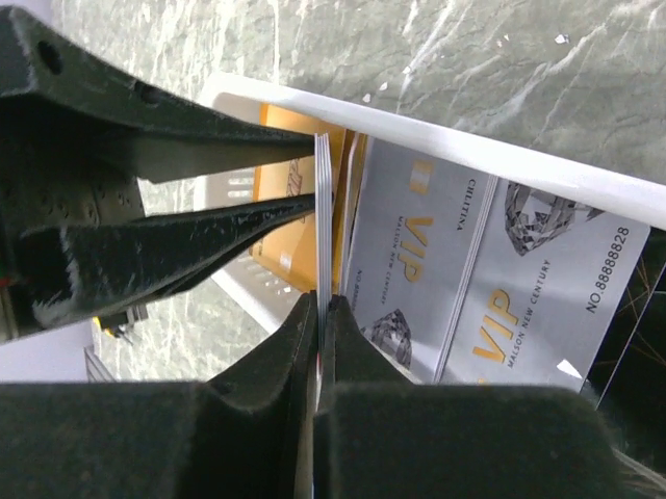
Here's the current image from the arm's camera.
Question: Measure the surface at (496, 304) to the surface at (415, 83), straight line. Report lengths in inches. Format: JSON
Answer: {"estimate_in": 3.6}

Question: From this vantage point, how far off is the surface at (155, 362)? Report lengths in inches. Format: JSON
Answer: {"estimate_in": 19.0}

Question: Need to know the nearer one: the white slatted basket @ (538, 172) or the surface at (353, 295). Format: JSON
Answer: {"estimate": "white slatted basket @ (538, 172)"}

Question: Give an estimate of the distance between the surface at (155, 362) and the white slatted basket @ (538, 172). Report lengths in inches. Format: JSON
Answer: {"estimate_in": 18.4}

